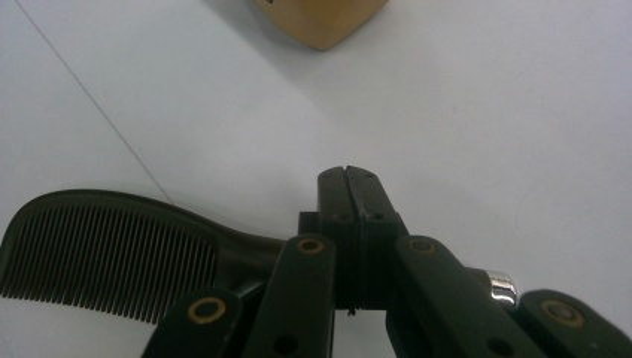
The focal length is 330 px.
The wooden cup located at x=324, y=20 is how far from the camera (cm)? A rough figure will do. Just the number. 14
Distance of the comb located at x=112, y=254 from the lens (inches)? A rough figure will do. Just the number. 6
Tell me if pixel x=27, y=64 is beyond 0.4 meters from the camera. Nope.
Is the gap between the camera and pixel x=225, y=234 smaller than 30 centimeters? Yep.
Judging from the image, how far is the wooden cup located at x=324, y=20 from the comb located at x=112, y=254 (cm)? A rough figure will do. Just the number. 14
